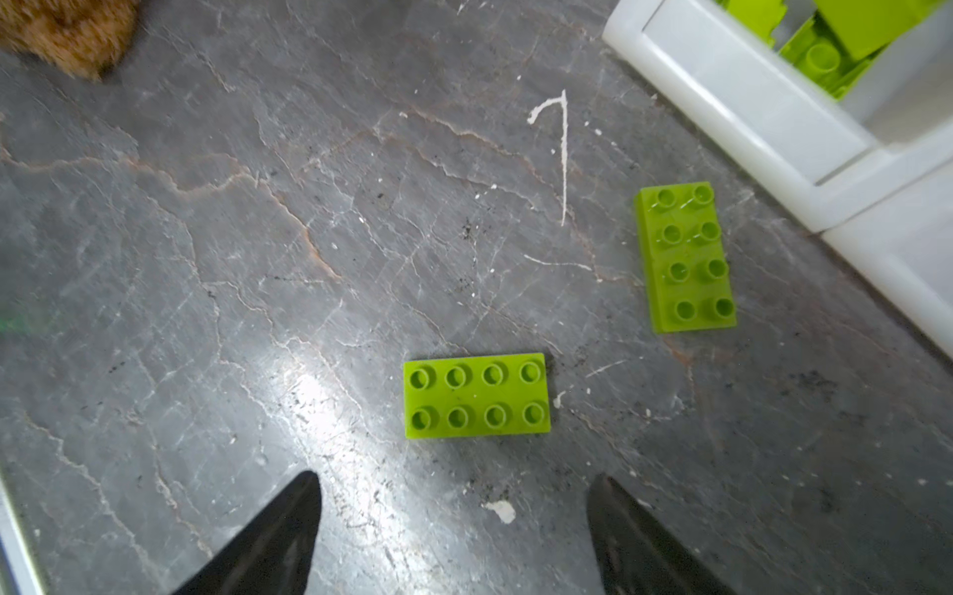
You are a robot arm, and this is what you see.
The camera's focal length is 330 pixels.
If a robot misplaced the lime-green eight-stud plastic brick located at x=468, y=397 onto the green brick located at x=680, y=230's location, which direction in the image fixes it, left or right?
Answer: left
If the arm carries something sideways from the green brick located at x=680, y=230 to the lime-green eight-stud plastic brick located at x=468, y=397, which direction does it move across the picture, left or right?
Answer: left
